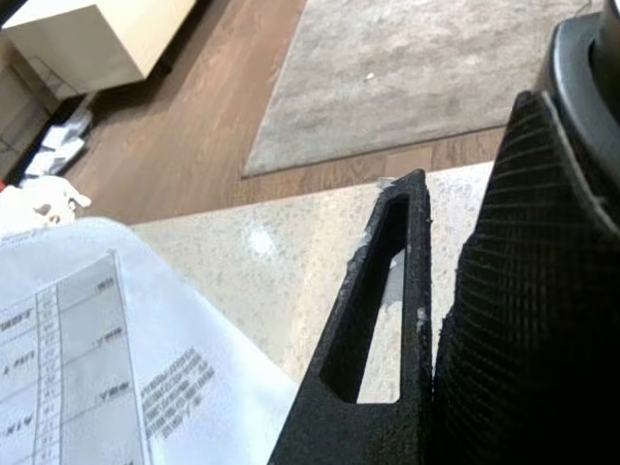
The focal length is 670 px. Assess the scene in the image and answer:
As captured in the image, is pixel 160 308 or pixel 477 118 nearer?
pixel 160 308

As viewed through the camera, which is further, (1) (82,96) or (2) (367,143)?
(1) (82,96)

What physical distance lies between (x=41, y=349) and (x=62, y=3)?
2184 mm

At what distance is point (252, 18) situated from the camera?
9.016 ft

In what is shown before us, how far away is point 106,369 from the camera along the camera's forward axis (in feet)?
1.237

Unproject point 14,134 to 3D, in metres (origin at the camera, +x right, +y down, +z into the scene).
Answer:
(-0.968, -0.332, 2.437)

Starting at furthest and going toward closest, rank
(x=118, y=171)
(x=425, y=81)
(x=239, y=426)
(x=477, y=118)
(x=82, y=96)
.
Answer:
1. (x=82, y=96)
2. (x=118, y=171)
3. (x=425, y=81)
4. (x=477, y=118)
5. (x=239, y=426)

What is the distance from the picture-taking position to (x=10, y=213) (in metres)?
2.220

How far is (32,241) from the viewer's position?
0.499m

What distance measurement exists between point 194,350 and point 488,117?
4.735 feet

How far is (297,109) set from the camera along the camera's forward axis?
209.6 cm

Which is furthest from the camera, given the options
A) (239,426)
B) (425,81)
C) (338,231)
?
(425,81)

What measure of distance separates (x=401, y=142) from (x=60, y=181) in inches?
44.28

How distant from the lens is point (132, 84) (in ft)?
8.928

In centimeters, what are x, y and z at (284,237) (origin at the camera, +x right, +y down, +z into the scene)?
(-1.3, 0.3, 40.0)

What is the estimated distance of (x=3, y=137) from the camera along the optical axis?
239.5cm

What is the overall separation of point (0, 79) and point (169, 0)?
638mm

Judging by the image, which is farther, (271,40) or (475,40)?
(271,40)

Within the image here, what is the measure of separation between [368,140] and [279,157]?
0.898 ft

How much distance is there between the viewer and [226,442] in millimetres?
316

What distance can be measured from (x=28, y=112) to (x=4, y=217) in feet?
1.569

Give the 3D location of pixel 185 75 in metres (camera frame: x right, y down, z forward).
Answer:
(-0.446, -0.587, 2.595)

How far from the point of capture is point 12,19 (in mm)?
2418
